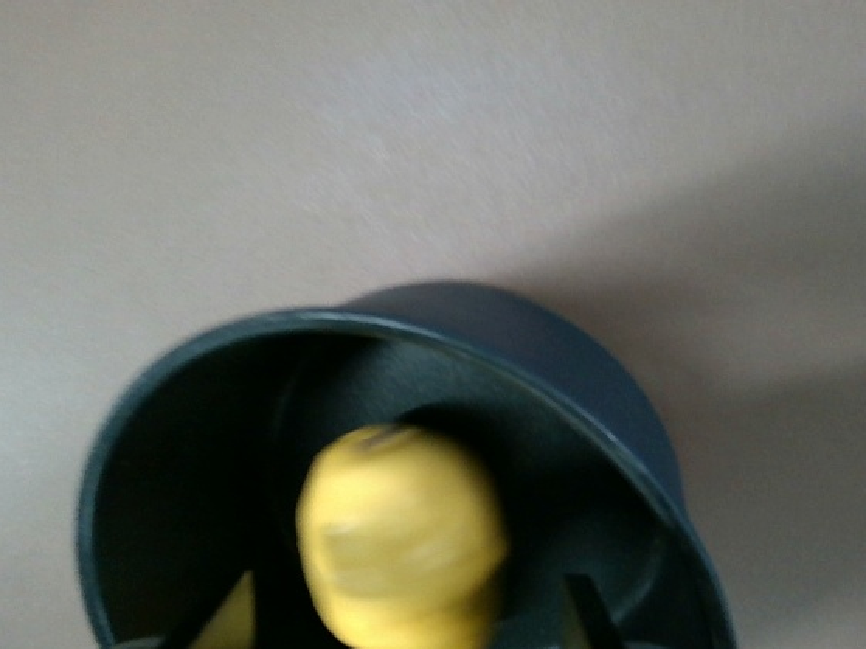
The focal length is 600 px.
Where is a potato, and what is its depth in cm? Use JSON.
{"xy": [402, 547], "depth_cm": 16.4}
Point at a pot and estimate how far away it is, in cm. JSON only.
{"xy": [633, 451], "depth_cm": 11.5}
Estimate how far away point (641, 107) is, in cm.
17.1
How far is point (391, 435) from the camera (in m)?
0.18
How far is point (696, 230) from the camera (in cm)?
17.6
